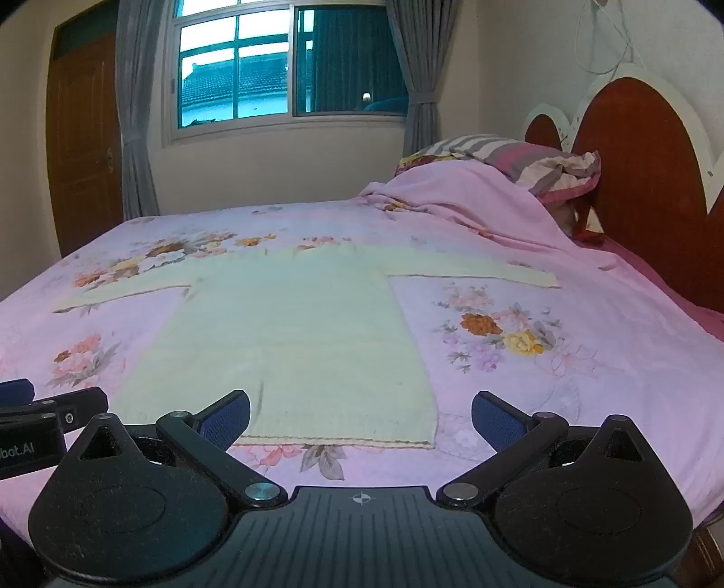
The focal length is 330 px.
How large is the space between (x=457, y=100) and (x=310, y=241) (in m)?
1.719

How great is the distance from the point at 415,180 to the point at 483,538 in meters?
1.105

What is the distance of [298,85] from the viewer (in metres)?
1.774

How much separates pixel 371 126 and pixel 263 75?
0.809 metres

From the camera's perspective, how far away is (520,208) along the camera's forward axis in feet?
2.717

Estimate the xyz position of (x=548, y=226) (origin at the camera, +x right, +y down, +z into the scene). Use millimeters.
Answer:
(521, -237, 809)

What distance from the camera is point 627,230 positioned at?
2.535ft

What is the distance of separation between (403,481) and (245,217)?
1.109 meters

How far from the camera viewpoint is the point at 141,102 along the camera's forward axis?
4.941 ft

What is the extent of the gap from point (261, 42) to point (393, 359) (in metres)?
2.300

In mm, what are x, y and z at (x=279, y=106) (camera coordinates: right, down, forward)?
(-521, -1324, 1830)

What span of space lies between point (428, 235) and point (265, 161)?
4.903 ft

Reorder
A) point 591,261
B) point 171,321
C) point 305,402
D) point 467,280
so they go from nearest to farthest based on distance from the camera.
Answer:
point 305,402 → point 171,321 → point 467,280 → point 591,261

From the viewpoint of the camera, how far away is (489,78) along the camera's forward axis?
5.256 feet

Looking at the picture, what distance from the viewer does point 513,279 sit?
63.0 centimetres

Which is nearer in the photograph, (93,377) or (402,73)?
(93,377)

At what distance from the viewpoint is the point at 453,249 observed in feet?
2.496

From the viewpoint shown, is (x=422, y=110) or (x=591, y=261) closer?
(x=591, y=261)

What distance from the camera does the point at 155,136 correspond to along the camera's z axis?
5.584ft

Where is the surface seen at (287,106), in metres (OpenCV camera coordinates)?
(-0.471, -1.314, 1.835)

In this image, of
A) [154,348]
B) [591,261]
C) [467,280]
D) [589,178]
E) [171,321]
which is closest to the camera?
[154,348]

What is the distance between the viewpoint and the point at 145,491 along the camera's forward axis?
0.153 feet
